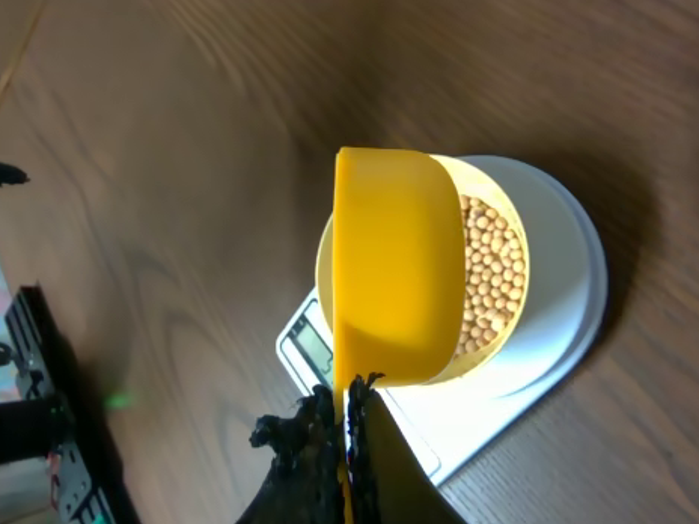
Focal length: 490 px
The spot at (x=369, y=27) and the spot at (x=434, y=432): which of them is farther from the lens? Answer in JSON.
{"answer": "spot at (x=369, y=27)"}
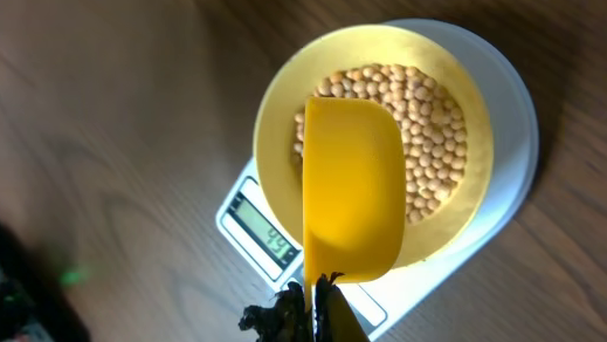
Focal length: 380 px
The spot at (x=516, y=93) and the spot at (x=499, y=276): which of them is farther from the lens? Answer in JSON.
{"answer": "spot at (x=499, y=276)"}
